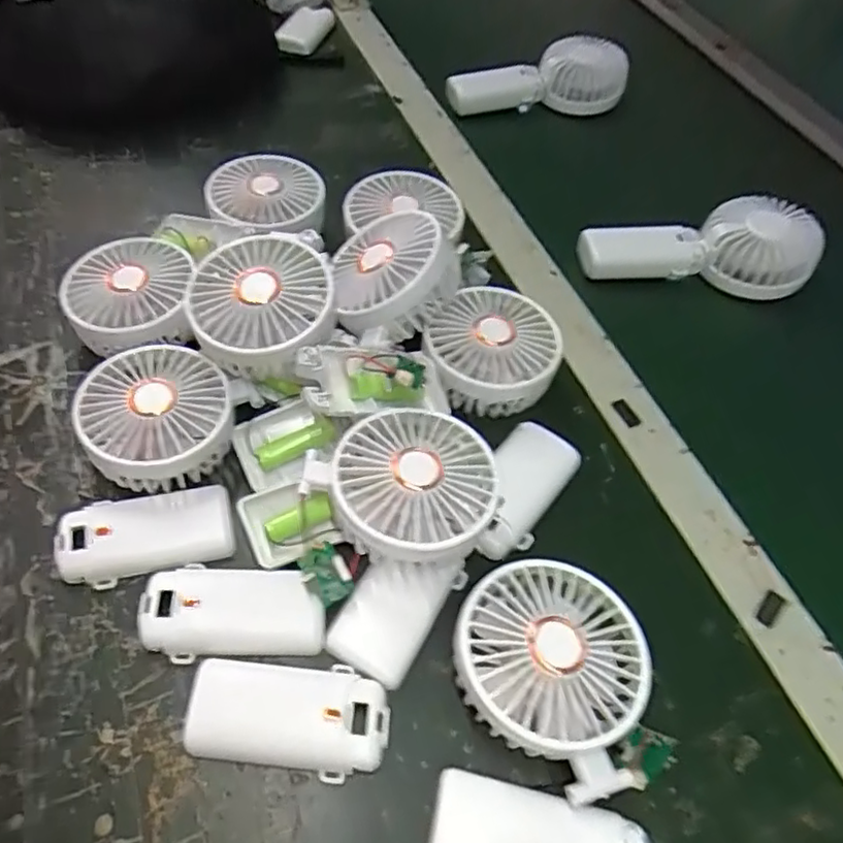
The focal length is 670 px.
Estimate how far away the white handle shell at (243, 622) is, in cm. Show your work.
Opposite edges: (137, 616), (325, 616)
Real span ~ 9.7 cm
Apparent span = 325 - 137 = 188 px
Depth = focal length * real span / apparent span = 670 * 9.7 / 188 = 34.6 cm
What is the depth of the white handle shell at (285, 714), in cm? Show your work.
Opposite edges: (189, 697), (389, 738)
Real span ~ 9.8 cm
Apparent span = sqrt((389 - 189)**2 + (738 - 697)**2) = 204 px
Depth = focal length * real span / apparent span = 670 * 9.8 / 204 = 32.2 cm
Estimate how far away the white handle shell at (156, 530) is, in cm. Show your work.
Opposite edges: (53, 552), (233, 526)
Real span ~ 10.2 cm
Apparent span = sqrt((233 - 53)**2 + (552 - 526)**2) = 182 px
Depth = focal length * real span / apparent span = 670 * 10.2 / 182 = 37.5 cm
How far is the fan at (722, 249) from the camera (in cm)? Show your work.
Opposite edges: (576, 247), (825, 247)
Real span ~ 19.7 cm
Apparent span = 825 - 576 = 249 px
Depth = focal length * real span / apparent span = 670 * 19.7 / 249 = 53.0 cm
